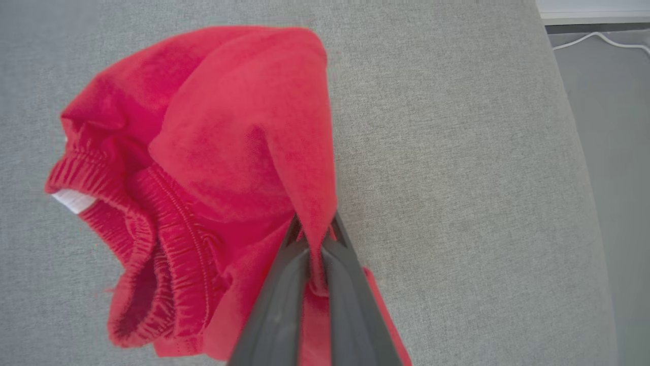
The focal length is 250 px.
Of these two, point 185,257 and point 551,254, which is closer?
point 185,257

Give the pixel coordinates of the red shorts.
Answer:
[228,143]

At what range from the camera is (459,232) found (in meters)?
0.178

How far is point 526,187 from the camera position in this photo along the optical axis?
0.624 ft

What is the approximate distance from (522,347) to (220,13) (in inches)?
13.55

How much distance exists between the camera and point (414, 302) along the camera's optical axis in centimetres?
16.9

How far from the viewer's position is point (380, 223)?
6.85 inches

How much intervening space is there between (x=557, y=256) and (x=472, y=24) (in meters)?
0.205

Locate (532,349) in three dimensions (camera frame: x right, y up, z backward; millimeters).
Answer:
(152, -123, -172)

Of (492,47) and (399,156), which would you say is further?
(492,47)

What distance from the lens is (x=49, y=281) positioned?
0.507ft

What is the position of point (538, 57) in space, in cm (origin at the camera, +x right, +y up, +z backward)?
(19.3, 11.2, -21.5)

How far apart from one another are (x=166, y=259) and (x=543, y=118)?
29.4 centimetres

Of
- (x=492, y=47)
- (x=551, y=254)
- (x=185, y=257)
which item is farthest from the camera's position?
(x=492, y=47)

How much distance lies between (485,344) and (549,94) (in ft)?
0.696

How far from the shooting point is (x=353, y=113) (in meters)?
0.183

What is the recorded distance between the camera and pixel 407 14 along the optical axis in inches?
8.19

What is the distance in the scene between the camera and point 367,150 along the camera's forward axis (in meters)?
0.180
